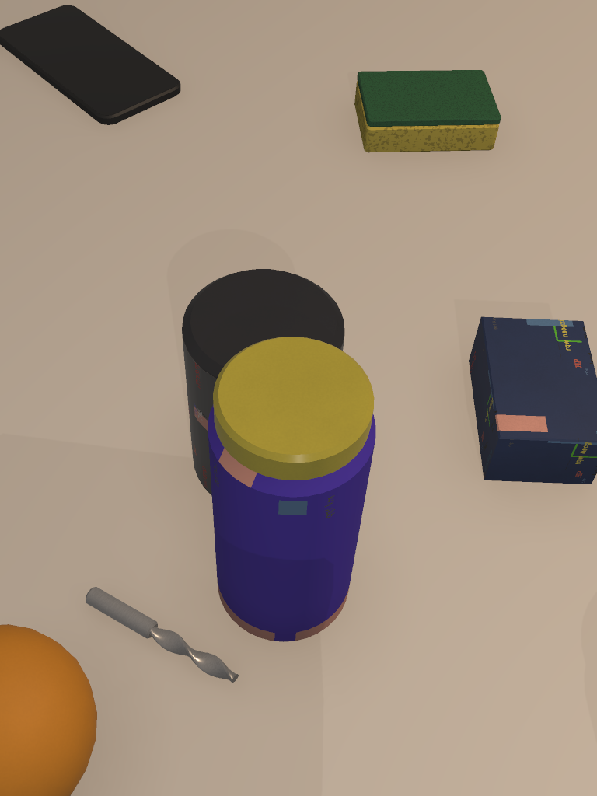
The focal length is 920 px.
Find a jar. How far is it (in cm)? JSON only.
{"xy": [288, 483], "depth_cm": 33.2}
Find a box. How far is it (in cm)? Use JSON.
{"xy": [535, 400], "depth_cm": 48.4}
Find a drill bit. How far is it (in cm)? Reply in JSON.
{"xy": [158, 634], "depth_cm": 42.9}
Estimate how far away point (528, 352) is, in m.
0.505
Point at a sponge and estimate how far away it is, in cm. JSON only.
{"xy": [426, 110], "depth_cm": 66.2}
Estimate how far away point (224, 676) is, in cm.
42.0
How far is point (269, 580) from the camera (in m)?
0.384
